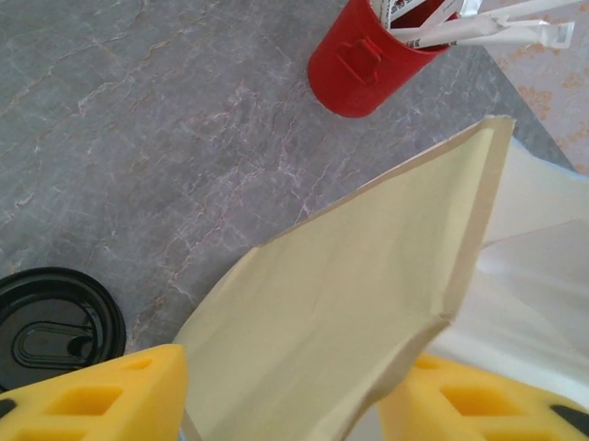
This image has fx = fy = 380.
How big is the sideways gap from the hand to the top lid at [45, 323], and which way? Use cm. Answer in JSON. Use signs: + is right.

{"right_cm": -15.1}

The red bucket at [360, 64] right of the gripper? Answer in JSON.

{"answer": true}

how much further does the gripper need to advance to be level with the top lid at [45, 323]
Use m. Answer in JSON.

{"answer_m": 0.119}

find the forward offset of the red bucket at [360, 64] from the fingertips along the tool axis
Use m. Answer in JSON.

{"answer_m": 0.289}

